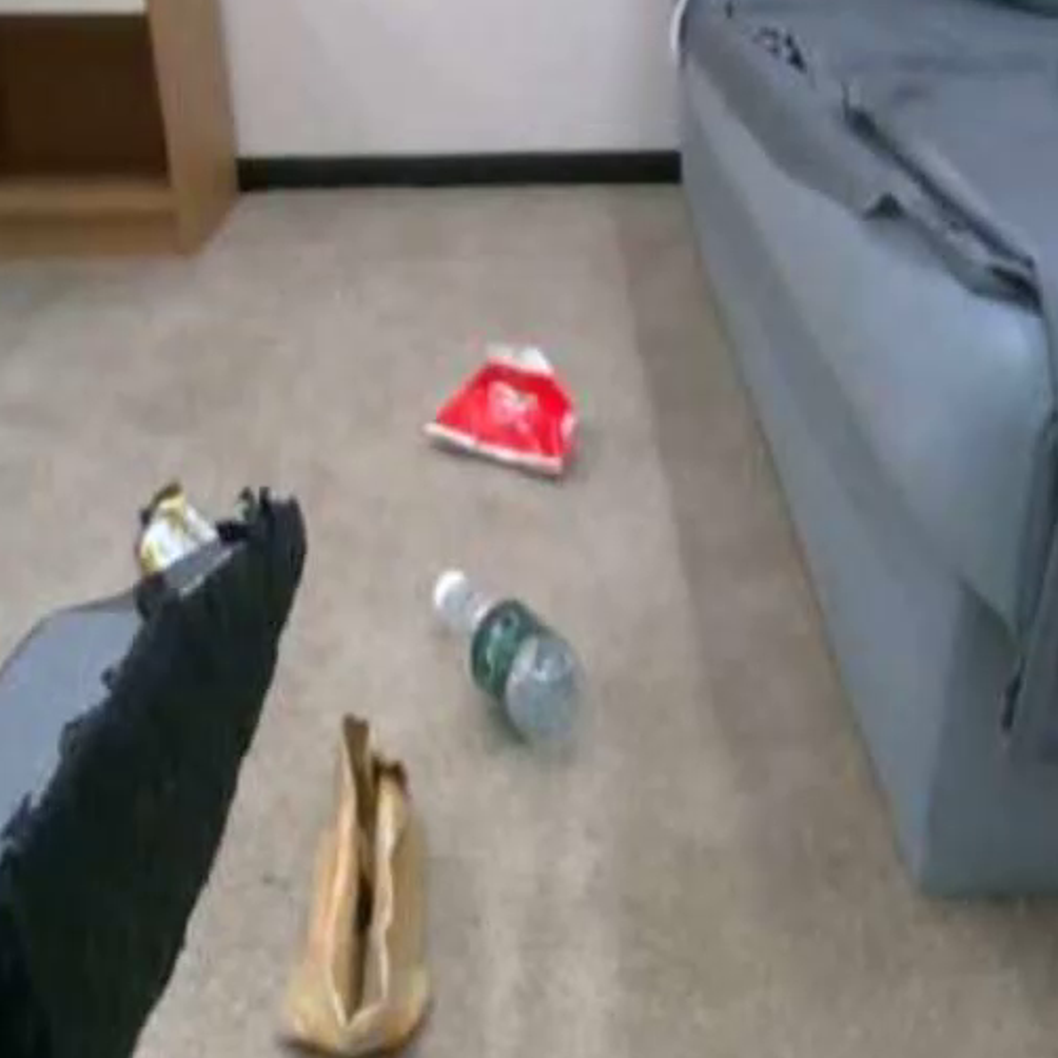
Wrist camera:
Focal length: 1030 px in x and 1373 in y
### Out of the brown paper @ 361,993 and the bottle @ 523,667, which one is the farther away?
The bottle.

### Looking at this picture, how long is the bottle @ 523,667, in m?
0.157 m.

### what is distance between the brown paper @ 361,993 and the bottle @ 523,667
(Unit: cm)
22.3 cm.

